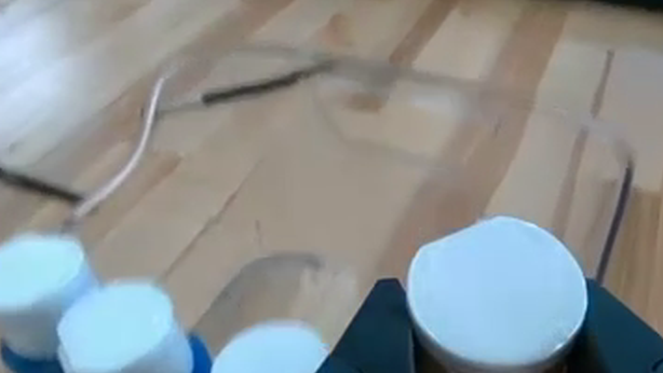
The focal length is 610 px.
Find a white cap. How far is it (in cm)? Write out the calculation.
Location: (32, 276)
Edge pixels: (0, 336), (60, 235)
Span in pixels = √((60 - 0)² + (336 - 235)²) = 117 px
Physical span ≈ 2.9 cm
Distance from the camera = focal length · physical span / span in pixels = 610 · 2.9 / 117 = 15.1 cm
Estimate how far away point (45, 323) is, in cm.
15.2
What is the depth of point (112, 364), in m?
0.136
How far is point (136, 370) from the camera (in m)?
0.137
